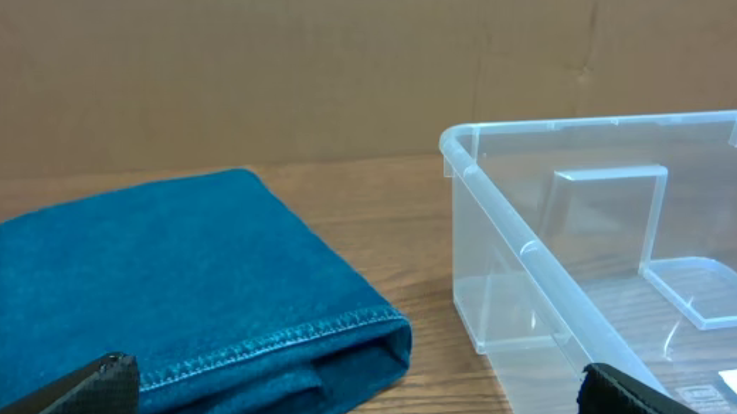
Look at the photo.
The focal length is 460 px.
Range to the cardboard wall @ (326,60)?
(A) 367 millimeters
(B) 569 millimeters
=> (B) 569 millimeters
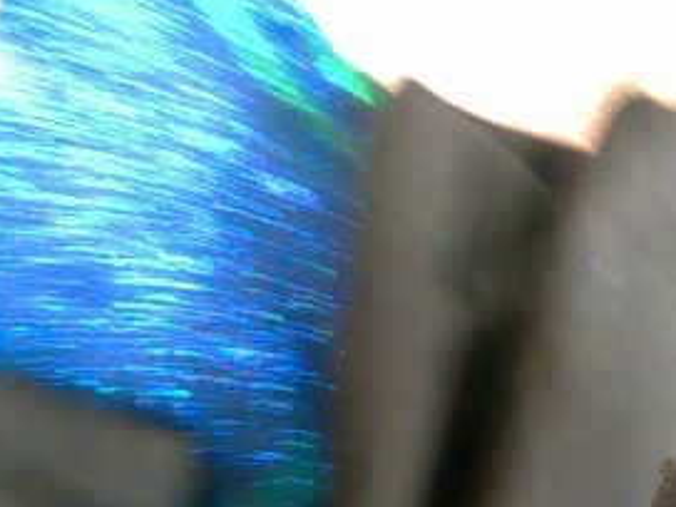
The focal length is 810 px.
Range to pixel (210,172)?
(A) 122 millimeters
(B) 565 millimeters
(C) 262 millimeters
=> (C) 262 millimeters
